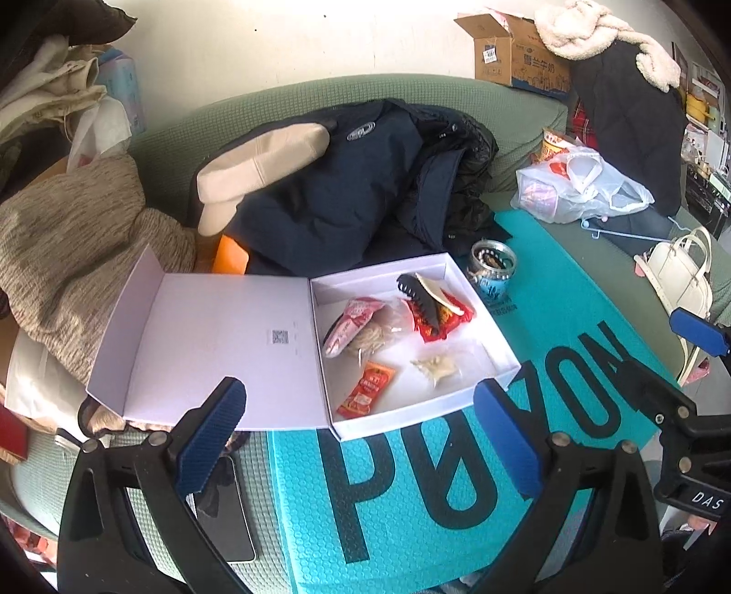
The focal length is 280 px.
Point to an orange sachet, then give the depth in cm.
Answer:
(368, 389), 38.0 cm

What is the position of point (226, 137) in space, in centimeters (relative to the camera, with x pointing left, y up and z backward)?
(31.5, 37.2, -53.0)

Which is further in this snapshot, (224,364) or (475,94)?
(475,94)

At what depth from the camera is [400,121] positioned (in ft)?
1.340

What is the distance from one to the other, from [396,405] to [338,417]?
8.0cm

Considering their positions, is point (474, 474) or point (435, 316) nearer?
point (474, 474)

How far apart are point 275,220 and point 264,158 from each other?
94mm

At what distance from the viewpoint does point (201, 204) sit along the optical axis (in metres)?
0.430

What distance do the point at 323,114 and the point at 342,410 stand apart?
55.2cm

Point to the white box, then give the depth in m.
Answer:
[497,338], 0.368 m

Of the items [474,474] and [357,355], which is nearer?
[474,474]

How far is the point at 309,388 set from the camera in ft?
1.041

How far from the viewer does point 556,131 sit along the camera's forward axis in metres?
0.697

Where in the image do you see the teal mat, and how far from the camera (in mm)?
[457, 502], 262 mm

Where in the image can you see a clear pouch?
[438, 365]

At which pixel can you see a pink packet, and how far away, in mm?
[349, 324], 413 mm

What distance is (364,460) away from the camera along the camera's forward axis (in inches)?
12.52

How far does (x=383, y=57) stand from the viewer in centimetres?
56.7

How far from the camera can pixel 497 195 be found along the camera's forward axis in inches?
32.56

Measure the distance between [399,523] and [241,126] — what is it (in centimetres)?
78.8

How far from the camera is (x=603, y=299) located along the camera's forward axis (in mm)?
460

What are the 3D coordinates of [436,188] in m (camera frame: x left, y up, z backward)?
(-0.128, 0.184, -0.443)
